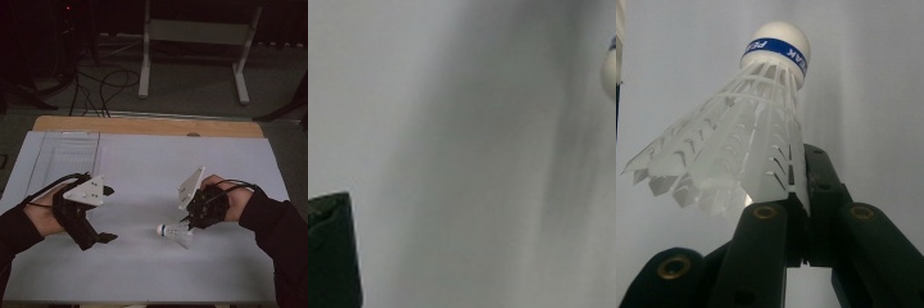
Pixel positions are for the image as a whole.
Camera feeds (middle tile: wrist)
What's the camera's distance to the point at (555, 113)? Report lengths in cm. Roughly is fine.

about 31cm

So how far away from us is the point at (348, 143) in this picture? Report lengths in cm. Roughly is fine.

about 34cm

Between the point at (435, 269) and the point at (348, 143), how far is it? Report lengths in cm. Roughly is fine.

about 11cm

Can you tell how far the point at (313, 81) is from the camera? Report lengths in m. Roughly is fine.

about 0.37m

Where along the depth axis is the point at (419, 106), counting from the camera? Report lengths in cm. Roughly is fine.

about 34cm

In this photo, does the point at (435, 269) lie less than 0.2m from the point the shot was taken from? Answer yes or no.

no

